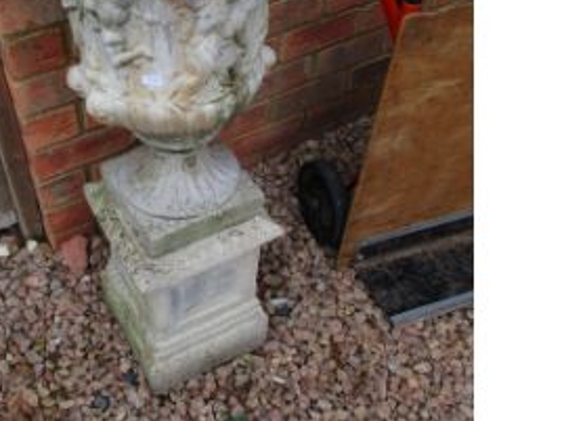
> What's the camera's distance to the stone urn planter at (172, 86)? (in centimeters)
About 119.3 cm.
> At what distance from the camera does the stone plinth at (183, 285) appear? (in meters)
About 1.518 m.
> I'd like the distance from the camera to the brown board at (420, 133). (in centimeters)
About 163.2 cm.
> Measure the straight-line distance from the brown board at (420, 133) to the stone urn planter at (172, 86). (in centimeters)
About 67.3 cm.
